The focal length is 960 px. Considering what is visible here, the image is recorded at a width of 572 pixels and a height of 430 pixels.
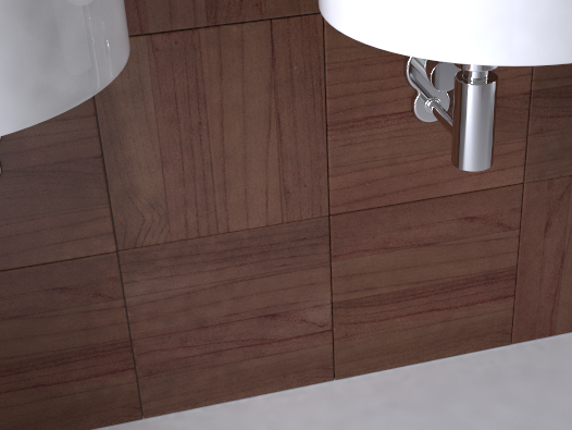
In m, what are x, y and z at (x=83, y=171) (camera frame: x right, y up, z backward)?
(-0.28, 0.06, -1.31)

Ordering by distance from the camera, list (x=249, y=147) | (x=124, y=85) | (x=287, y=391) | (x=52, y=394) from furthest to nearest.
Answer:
1. (x=287, y=391)
2. (x=52, y=394)
3. (x=249, y=147)
4. (x=124, y=85)

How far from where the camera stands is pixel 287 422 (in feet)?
5.02

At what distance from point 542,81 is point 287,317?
531 mm

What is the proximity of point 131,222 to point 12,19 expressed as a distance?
591mm

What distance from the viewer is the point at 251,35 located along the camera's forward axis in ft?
4.19

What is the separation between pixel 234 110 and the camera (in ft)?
4.34

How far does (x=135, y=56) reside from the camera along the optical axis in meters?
1.25

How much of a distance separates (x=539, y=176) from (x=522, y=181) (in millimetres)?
30

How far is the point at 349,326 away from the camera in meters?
1.56

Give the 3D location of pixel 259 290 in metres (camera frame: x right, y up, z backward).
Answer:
(-0.04, -0.11, -1.48)

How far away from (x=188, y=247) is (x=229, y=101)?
24 centimetres

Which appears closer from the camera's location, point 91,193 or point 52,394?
point 91,193

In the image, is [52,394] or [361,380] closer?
[52,394]

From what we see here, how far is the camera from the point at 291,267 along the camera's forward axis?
148 cm

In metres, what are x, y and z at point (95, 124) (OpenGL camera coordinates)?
(-0.25, 0.12, -1.28)

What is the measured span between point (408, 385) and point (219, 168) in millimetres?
508

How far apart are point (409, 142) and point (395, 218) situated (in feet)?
0.42

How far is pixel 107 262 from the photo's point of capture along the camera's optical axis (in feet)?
4.58

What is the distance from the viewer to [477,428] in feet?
4.92

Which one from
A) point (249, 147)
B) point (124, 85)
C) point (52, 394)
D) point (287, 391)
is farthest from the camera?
point (287, 391)

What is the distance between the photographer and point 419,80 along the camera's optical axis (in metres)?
1.36
